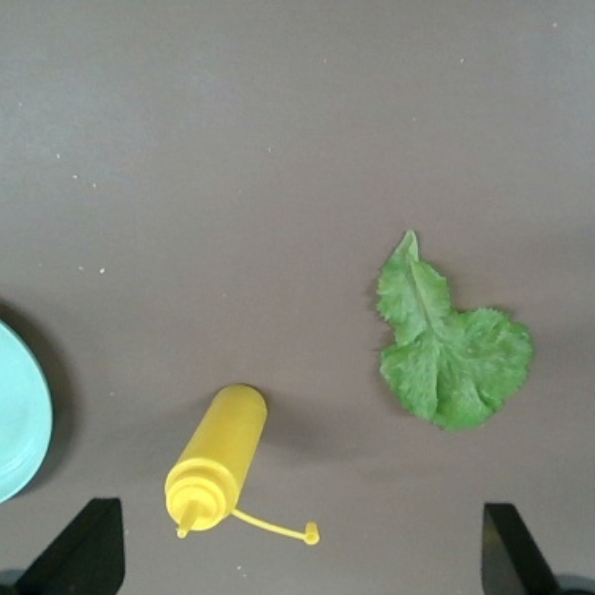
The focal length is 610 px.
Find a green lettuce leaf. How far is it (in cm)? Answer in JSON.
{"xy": [451, 366], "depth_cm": 50.5}
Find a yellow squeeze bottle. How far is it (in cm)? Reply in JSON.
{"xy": [206, 480], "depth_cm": 38.0}
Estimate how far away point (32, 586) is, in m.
0.113
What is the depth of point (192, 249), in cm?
49.4
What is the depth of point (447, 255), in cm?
49.6
